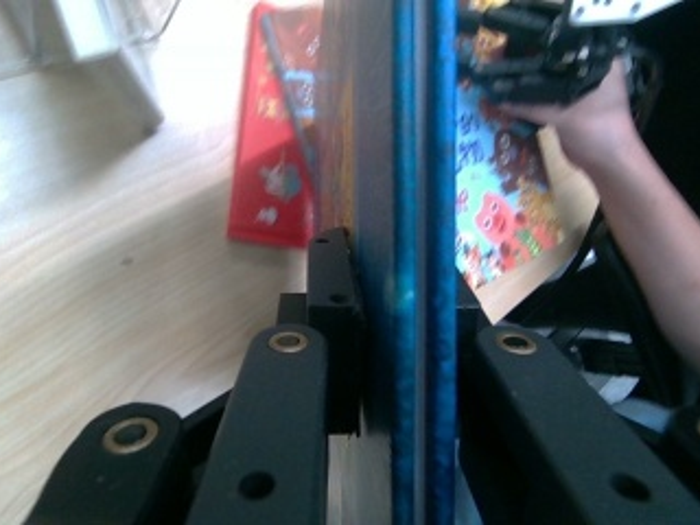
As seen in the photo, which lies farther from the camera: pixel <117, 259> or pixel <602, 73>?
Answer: Pixel <602, 73>
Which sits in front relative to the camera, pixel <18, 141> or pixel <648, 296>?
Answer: Pixel <18, 141>
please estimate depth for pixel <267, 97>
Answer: Approximately 34.0 centimetres
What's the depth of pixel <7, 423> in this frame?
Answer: Approximately 25.7 centimetres
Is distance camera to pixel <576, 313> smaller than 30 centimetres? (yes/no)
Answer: No
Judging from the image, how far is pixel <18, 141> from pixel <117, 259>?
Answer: Approximately 8.7 centimetres
